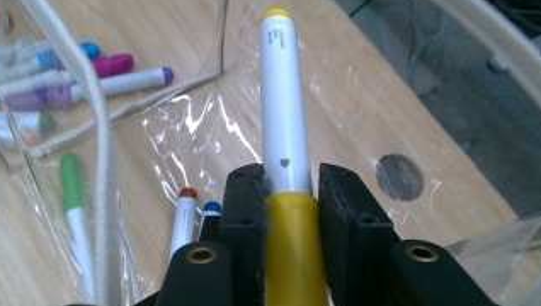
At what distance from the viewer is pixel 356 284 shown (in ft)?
0.25

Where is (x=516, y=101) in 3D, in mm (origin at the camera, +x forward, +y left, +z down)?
(1390, -904, -190)

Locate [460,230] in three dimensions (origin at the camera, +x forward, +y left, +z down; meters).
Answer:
(0.346, -0.177, 0.073)

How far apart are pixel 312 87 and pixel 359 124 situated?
0.200 feet

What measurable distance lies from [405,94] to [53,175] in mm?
349

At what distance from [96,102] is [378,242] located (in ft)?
0.26

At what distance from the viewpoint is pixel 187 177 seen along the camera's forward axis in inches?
12.06

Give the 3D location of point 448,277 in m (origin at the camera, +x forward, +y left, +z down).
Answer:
(0.062, -0.030, 0.021)

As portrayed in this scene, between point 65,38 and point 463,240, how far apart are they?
0.35 meters

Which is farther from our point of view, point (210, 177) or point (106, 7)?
point (106, 7)

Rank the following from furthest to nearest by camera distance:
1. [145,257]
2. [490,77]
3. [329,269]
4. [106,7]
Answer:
[490,77] → [106,7] → [145,257] → [329,269]

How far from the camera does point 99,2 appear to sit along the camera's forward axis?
365 millimetres

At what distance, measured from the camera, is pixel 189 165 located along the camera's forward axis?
0.31 metres

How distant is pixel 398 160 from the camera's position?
0.37 meters

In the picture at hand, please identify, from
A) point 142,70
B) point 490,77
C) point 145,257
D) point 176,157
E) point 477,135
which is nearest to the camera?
point 145,257

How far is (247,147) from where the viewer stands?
33.2 centimetres

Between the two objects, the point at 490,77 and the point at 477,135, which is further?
the point at 490,77

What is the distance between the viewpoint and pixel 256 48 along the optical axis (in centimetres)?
38.4

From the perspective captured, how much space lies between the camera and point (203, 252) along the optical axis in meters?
0.07

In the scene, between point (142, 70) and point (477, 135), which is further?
point (477, 135)

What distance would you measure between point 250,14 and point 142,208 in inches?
9.44

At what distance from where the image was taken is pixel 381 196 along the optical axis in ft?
1.13

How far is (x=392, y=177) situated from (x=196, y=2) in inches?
10.59
